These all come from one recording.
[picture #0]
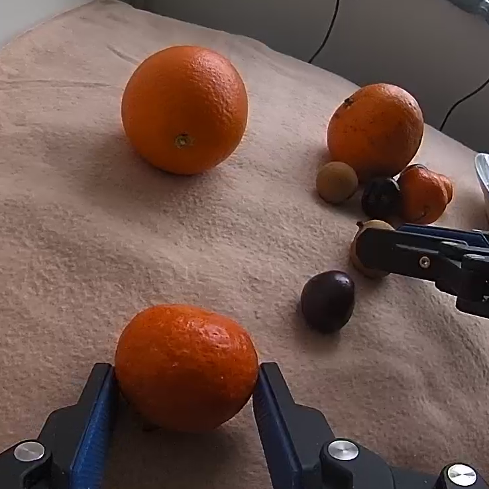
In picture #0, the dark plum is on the right.
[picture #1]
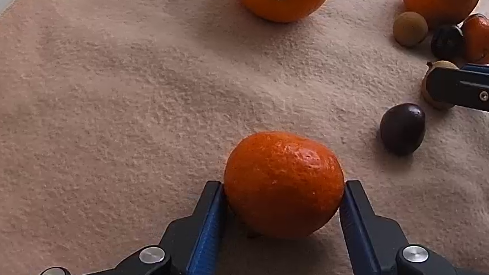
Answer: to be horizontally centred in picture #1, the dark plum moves left.
